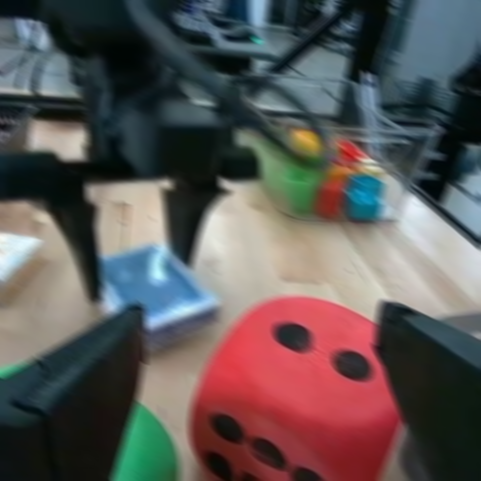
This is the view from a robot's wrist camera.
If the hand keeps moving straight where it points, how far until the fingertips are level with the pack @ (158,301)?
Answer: 15.7 cm
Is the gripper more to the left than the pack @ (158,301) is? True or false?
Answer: False
